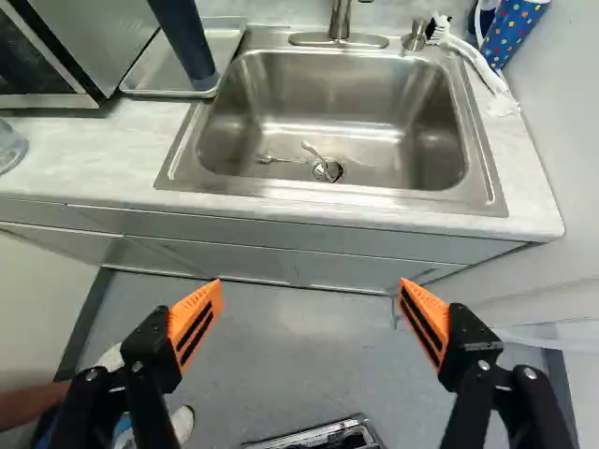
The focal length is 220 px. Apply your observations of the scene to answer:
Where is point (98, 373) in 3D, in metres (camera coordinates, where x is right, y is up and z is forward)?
(-0.097, -0.065, 0.101)

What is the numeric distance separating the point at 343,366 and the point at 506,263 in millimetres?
796

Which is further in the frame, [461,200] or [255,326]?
[255,326]

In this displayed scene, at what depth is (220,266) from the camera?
790 mm

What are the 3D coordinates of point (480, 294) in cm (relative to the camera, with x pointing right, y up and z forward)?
(37.2, -13.1, 47.5)

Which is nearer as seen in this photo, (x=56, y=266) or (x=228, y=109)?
(x=228, y=109)

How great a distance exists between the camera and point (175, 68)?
1.713 feet

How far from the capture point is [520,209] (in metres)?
0.37

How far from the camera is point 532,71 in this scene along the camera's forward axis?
0.39m

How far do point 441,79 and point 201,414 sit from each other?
1369mm

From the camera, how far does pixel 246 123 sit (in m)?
0.61

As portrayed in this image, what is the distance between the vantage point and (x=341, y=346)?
1.00 meters

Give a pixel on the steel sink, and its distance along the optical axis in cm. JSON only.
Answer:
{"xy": [328, 103], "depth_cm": 62.4}

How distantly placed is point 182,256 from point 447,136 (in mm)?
796

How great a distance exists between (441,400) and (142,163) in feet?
4.35

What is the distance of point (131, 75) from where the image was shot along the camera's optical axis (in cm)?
46.6

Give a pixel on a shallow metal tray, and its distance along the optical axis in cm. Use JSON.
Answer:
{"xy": [150, 70], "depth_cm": 51.1}

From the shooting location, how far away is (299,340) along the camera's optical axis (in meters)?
1.01

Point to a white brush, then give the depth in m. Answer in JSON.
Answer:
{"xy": [474, 58], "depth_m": 0.503}
